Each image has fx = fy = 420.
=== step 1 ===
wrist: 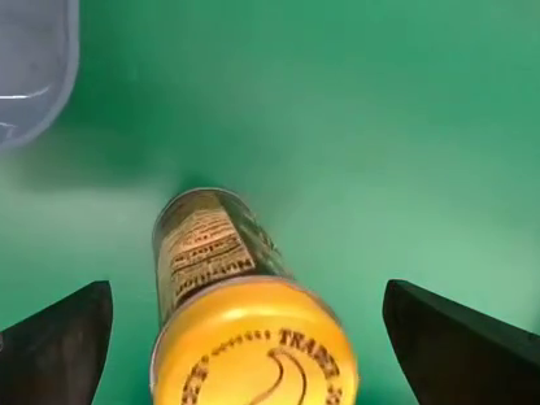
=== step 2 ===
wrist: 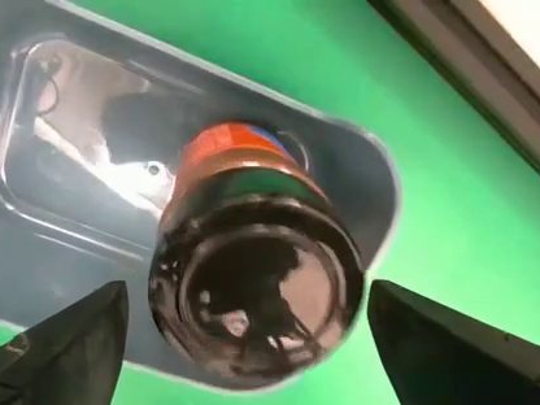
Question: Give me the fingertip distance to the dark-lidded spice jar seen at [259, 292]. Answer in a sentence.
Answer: The gap from the gripper tips to the dark-lidded spice jar seen at [259, 292] is around 1.1 inches.

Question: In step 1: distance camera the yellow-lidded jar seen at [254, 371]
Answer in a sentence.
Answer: The distance between the camera and the yellow-lidded jar seen at [254, 371] comes out to 3.6 inches.

